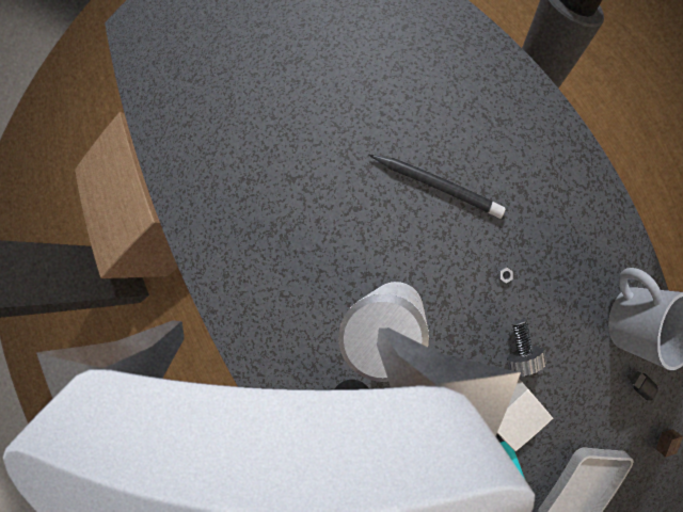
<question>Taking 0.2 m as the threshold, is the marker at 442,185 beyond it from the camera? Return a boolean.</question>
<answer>True</answer>
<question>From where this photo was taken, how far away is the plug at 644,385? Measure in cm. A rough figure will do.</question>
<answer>Around 22 cm</answer>
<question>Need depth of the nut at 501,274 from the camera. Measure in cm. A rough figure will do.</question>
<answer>Around 28 cm</answer>
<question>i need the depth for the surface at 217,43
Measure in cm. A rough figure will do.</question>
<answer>Around 37 cm</answer>
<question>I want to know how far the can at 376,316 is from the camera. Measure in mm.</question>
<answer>Around 175 mm</answer>
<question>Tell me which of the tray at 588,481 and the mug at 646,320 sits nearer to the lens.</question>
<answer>The mug</answer>
